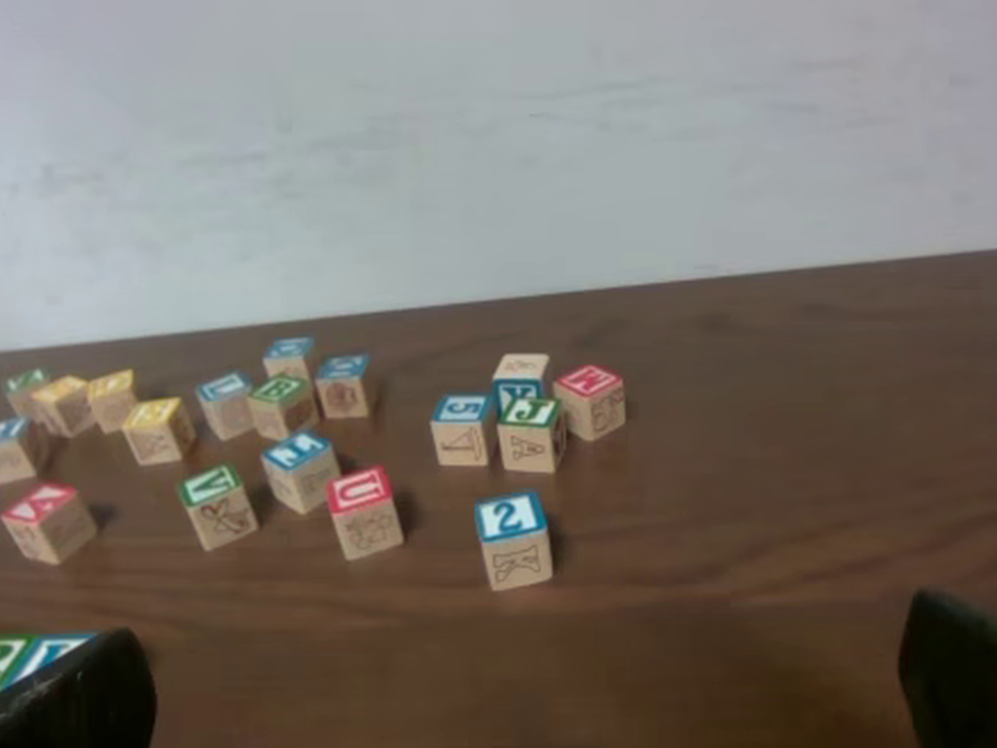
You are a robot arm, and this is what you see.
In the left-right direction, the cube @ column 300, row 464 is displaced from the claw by 11.0 cm left.
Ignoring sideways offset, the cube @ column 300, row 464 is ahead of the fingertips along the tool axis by 27.3 cm.
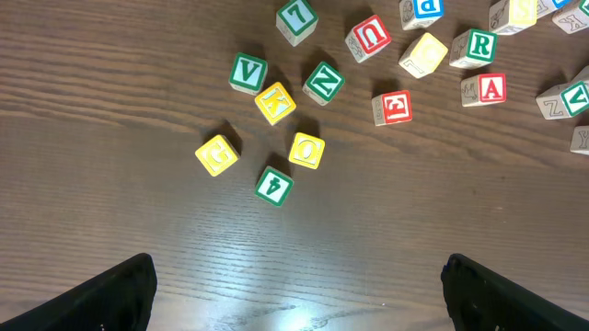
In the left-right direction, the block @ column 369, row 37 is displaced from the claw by 7.1 cm right.
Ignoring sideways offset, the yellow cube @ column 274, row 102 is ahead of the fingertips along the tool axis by 21.3 cm.
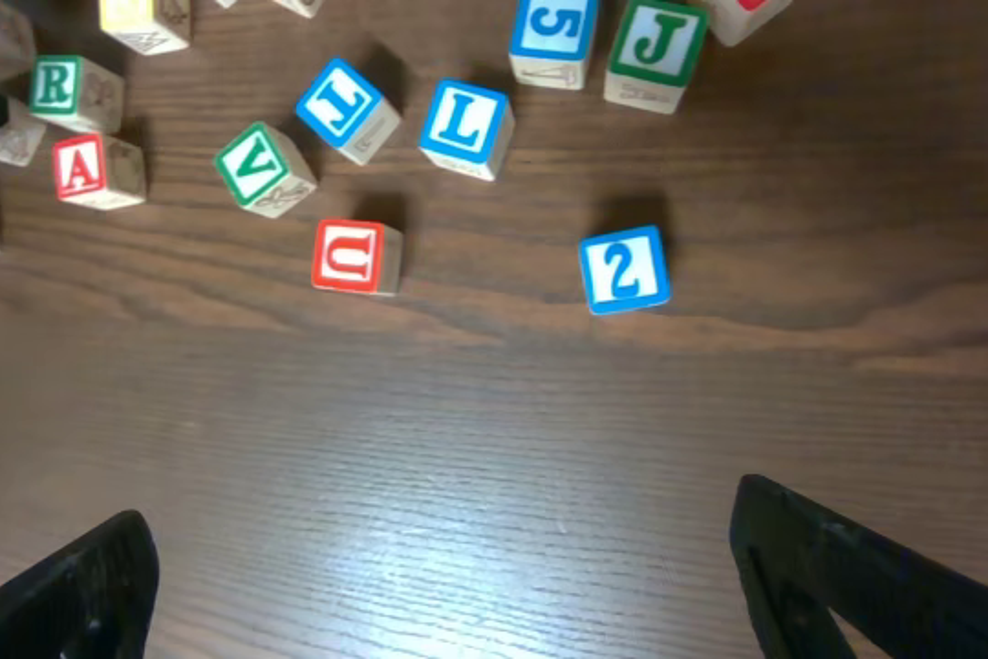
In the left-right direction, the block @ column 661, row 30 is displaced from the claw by 8.9 cm right.
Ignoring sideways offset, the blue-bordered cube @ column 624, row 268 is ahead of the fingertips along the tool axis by 14.4 cm.
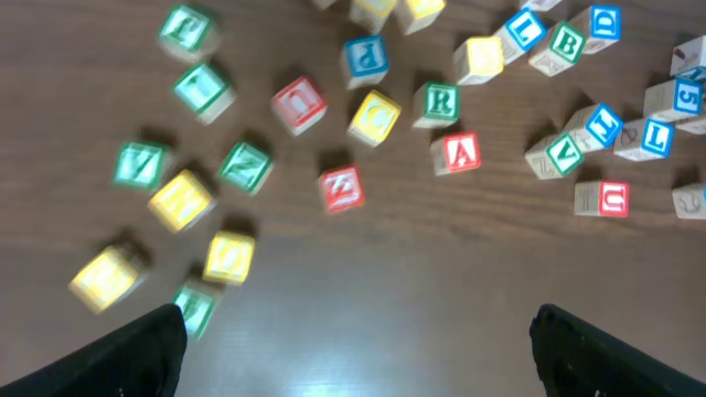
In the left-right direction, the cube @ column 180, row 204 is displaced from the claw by 12.8 cm left.
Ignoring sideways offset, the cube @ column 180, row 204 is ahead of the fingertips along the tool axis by 16.1 cm.
